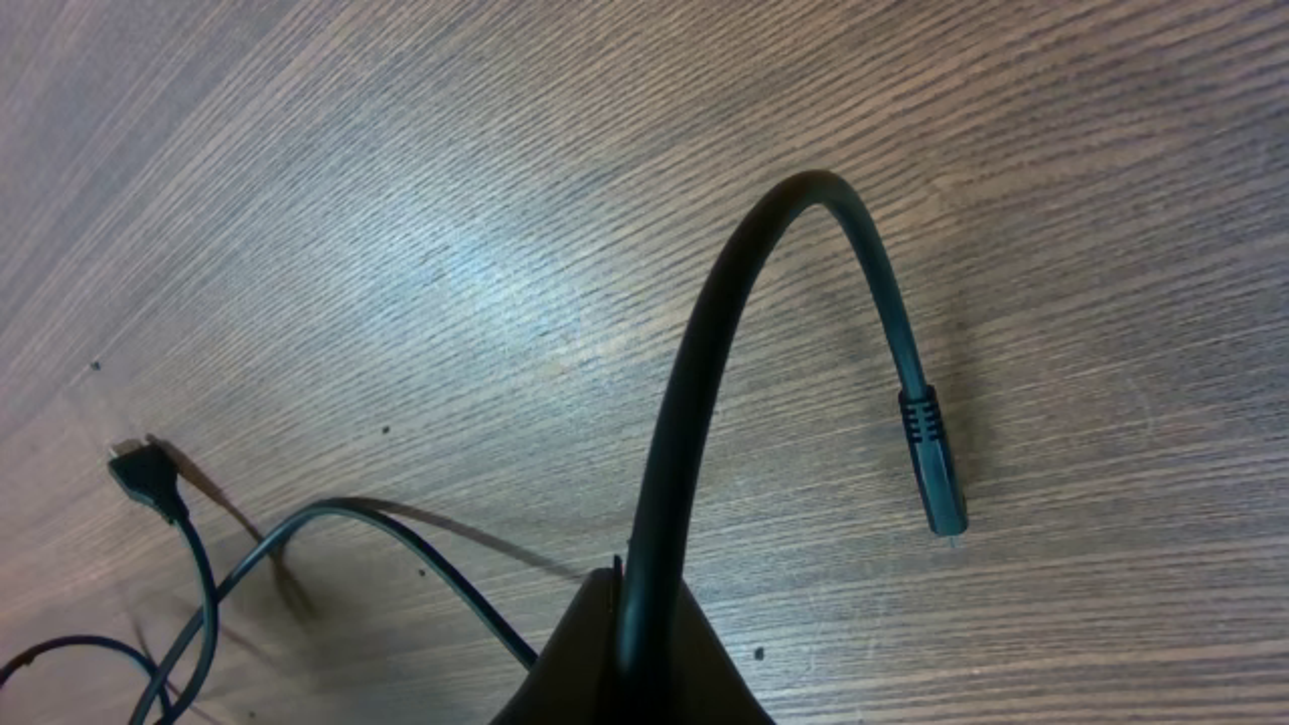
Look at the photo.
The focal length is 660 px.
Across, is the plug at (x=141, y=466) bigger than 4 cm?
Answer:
no
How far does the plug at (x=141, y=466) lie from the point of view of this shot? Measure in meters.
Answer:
0.313 m
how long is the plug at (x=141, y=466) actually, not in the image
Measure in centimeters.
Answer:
4.5 cm
